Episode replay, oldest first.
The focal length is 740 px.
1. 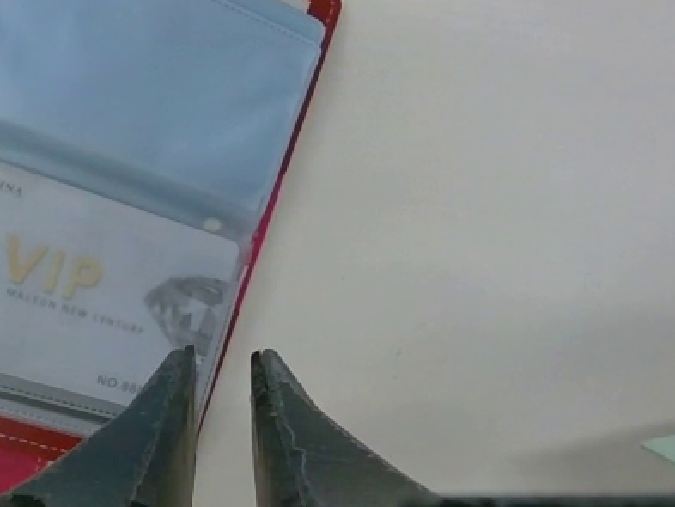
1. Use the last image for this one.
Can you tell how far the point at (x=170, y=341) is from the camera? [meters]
Around 0.208 meters.
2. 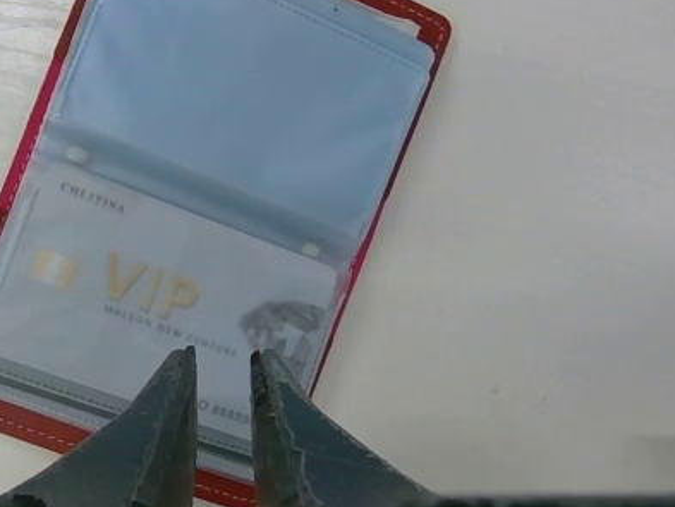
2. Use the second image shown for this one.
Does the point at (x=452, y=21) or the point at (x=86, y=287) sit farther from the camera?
My answer is the point at (x=452, y=21).
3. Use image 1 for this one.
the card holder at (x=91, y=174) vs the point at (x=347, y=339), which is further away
Looks like the point at (x=347, y=339).
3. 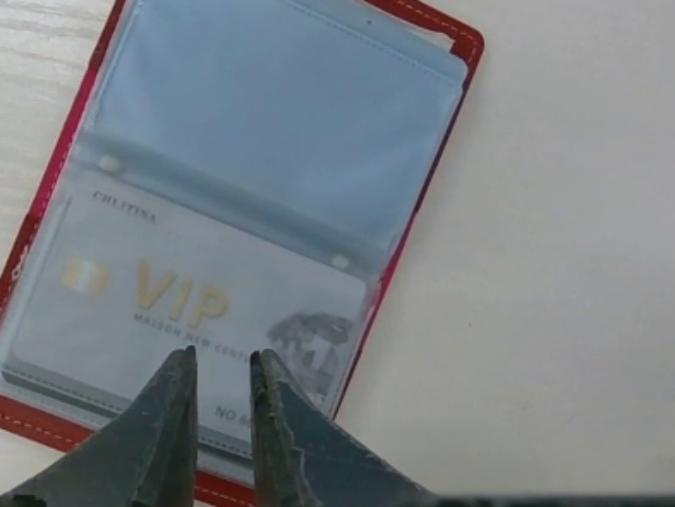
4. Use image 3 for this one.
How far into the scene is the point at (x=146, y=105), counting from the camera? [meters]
The camera is 0.197 meters from the point at (x=146, y=105).
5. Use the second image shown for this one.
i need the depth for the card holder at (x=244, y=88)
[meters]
Somewhere near 0.205 meters.
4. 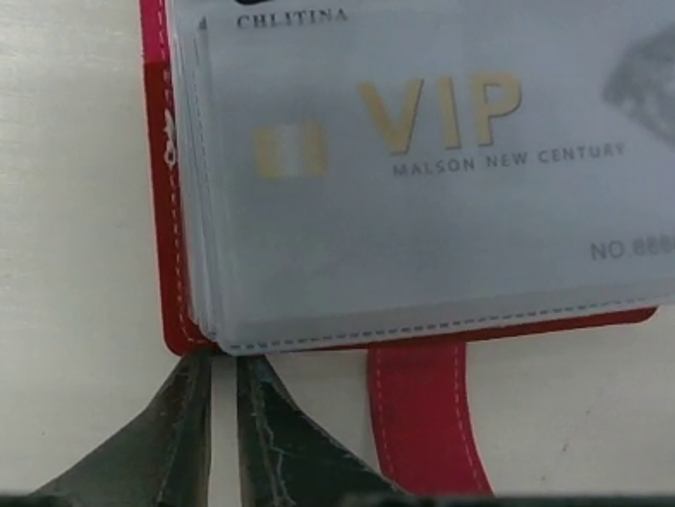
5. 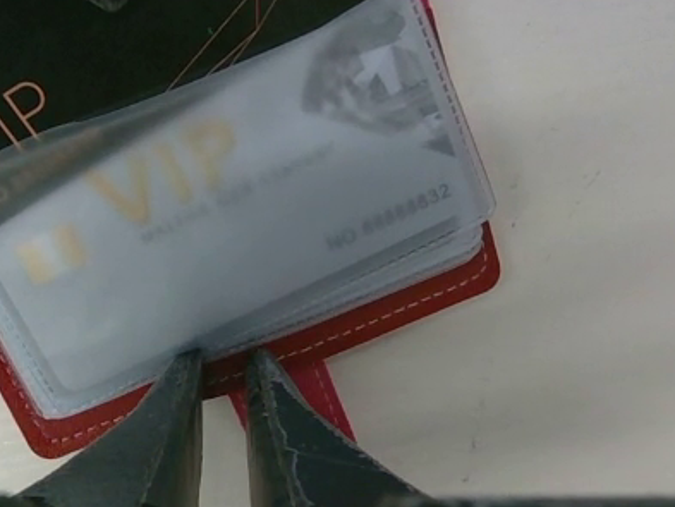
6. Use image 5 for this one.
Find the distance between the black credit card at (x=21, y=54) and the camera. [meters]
0.112 meters, roughly.
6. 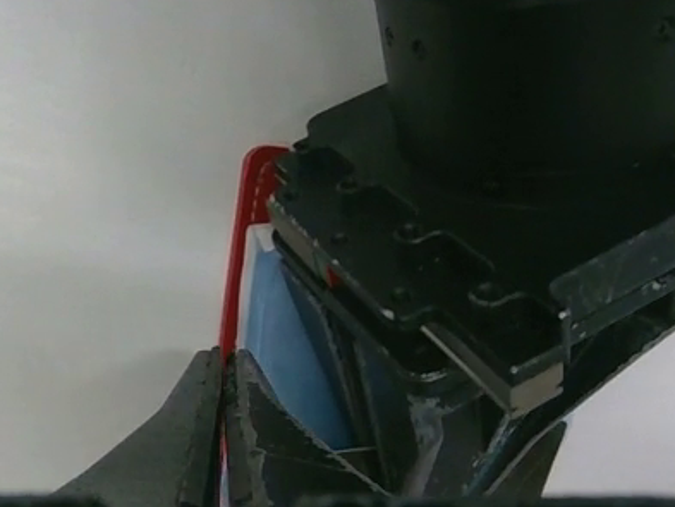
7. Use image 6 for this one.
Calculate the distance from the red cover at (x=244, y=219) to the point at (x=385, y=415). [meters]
Around 0.055 meters.
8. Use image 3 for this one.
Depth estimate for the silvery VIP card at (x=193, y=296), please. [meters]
The silvery VIP card at (x=193, y=296) sits about 0.199 meters away.
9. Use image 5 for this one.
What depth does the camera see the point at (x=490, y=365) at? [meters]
Depth: 0.167 meters.
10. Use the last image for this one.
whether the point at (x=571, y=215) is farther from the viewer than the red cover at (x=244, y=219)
No
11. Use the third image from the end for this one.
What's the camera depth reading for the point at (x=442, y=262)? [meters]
Maybe 0.121 meters.
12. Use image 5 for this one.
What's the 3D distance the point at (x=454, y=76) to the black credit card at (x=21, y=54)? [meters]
Roughly 0.080 meters in a straight line.
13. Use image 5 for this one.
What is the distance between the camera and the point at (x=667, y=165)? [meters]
Roughly 0.163 meters.
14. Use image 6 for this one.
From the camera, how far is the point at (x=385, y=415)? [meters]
Around 0.147 meters.
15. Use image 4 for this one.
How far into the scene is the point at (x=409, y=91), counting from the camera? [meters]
I'd say 0.119 meters.
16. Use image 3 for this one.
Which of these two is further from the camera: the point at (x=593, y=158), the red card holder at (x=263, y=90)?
I'd go with the point at (x=593, y=158).
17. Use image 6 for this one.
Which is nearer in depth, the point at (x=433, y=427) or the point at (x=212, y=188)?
The point at (x=433, y=427) is closest.
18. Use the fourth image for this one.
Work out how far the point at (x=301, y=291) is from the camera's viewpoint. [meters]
Roughly 0.120 meters.
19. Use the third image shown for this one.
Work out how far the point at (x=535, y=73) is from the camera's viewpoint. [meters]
Depth: 0.240 meters.
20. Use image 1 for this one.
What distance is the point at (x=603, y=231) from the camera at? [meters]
Maybe 0.282 meters.
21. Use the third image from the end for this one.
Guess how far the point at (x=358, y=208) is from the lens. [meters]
Somewhere near 0.119 meters.
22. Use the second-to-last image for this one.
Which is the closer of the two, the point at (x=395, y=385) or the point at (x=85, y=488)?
The point at (x=85, y=488) is closer.
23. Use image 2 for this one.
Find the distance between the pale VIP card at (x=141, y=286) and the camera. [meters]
Approximately 0.196 meters.
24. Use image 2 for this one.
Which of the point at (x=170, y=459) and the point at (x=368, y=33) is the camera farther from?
The point at (x=368, y=33) lies farther out.
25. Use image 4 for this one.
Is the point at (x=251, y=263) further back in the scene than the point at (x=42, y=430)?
No
